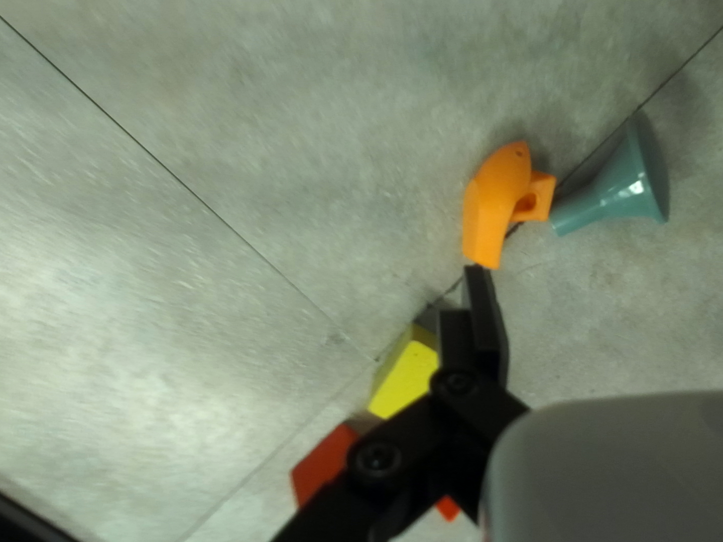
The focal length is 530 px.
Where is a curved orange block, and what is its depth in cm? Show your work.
Pixel: (508, 194)
Edges: (463, 241), (535, 171)
Apparent span = √((535 − 463)² + (241 − 171)²) = 100 px
Real span ≈ 4.7 cm
Depth = focal length × real span / apparent span = 530 × 4.7 / 100 = 24.9 cm
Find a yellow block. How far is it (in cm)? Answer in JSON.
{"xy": [401, 379], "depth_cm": 24.5}
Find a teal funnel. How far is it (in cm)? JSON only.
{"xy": [625, 192], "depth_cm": 24.5}
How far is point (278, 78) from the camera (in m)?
0.239
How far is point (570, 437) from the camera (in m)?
0.075
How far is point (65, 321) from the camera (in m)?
0.245
